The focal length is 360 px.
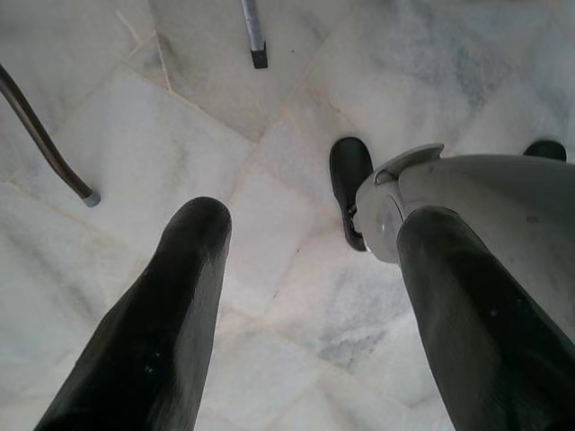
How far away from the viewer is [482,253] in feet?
0.26

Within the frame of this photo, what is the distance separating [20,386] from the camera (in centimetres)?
72.4

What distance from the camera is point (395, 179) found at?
0.30 m

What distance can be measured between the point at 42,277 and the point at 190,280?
0.74 m

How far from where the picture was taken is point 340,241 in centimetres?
61.7

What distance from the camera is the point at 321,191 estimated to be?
0.60 meters

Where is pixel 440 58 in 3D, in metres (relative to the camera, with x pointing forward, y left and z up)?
(0.556, -0.237, 0.244)

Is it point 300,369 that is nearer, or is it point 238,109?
point 238,109

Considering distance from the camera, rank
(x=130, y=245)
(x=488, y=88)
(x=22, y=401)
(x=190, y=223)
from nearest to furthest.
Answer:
(x=190, y=223) < (x=488, y=88) < (x=130, y=245) < (x=22, y=401)

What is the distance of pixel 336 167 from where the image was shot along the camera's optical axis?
1.912ft

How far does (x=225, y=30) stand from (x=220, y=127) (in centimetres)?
15.0

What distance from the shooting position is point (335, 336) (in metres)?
0.66

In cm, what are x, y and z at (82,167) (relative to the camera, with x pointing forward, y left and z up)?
(61.6, 35.2, 8.4)

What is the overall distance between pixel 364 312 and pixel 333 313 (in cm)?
5.4

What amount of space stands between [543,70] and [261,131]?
0.45 metres

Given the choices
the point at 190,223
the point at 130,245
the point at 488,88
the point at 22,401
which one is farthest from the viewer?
the point at 22,401

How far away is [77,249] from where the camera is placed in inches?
25.46

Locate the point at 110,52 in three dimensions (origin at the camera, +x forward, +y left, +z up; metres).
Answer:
(0.577, 0.286, 0.264)

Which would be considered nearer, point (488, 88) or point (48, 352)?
point (488, 88)

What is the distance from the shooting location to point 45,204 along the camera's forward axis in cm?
63.0

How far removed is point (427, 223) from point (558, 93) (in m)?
0.63

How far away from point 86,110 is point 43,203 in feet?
0.60
